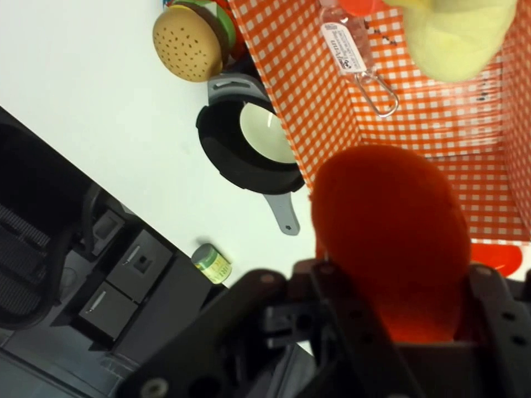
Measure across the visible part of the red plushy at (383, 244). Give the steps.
Real size ≈ 5.0 cm
Endpoints: (318, 251), (469, 237)
Size in the image = √((469 − 318)² + (251 − 237)²) = 152 px
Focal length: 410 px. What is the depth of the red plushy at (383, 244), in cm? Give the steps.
Distance = focal length × real size ÷ size in the image = 410 × 5.0 ÷ 152 = 13.5 cm
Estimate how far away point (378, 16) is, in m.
0.331
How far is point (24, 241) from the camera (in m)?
1.712
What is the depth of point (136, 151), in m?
0.599
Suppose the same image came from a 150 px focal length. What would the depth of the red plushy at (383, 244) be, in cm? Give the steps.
Distance = focal length × real size ÷ size in the image = 150 × 5.0 ÷ 152 = 4.9 cm
